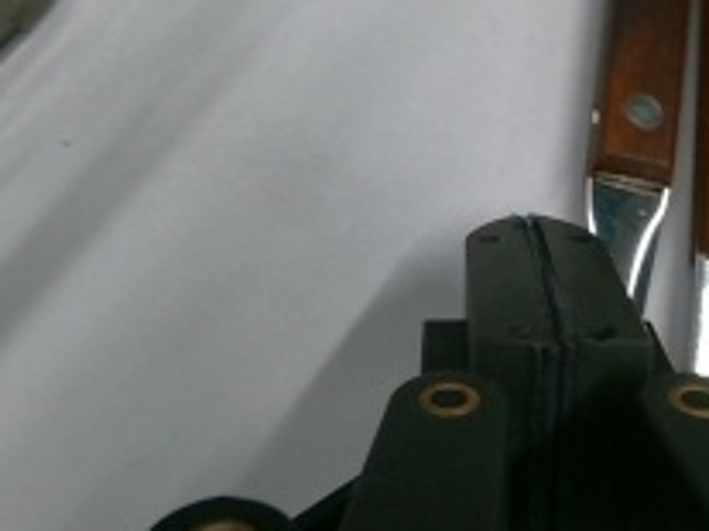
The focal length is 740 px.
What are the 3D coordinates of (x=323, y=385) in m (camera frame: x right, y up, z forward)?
(-0.004, -0.017, 0.107)

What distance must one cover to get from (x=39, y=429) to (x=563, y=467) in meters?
0.072

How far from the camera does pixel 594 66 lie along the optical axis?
0.391 feet

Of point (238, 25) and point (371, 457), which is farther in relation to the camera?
point (238, 25)

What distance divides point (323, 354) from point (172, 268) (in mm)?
26

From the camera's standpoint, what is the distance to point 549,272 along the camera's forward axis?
83mm

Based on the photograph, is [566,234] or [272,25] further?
[272,25]

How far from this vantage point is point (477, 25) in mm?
123

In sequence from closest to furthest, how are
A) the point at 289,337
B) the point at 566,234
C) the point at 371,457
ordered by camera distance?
the point at 371,457, the point at 566,234, the point at 289,337

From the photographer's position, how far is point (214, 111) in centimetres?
12.1

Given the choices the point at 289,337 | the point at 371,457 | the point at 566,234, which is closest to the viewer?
the point at 371,457

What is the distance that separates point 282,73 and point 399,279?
3.9 cm

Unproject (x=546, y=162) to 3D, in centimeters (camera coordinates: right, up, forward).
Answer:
(3.1, 1.6, 11.5)

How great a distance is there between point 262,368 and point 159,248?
2.4 centimetres

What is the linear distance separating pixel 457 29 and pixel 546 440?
0.076 meters

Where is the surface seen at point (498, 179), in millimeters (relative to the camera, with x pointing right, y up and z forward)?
(23, 13, 115)

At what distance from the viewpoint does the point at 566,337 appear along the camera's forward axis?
0.240ft

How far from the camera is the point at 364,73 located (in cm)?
12.1

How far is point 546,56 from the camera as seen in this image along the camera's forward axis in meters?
0.120

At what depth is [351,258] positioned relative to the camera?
11.2 cm

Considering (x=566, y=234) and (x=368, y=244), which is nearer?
(x=566, y=234)

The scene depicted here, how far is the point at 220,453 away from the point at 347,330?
24 millimetres

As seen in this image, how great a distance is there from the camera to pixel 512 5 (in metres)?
0.124
